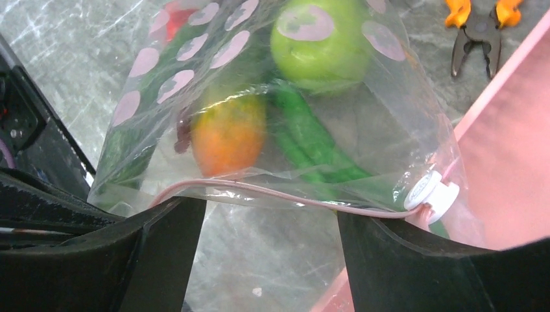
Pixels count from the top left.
- spatial distance the point at x=225, y=255 to the point at x=485, y=52 (centimetres): 29.4
- the point at x=0, y=114 vs the point at x=395, y=297 depth delta (centimetres): 32.2
- depth separation the point at x=192, y=236 to the point at x=485, y=52 (centimetres): 9.5
- the point at x=395, y=297 → the point at x=192, y=236 length (centimetres): 8.9
- distance from the point at x=240, y=238 to the point at x=366, y=285 (centimetres): 20.2
- depth to the point at x=240, y=238 (centimetres): 28.3
- the point at x=366, y=285 observed depth (centimetres): 9.7
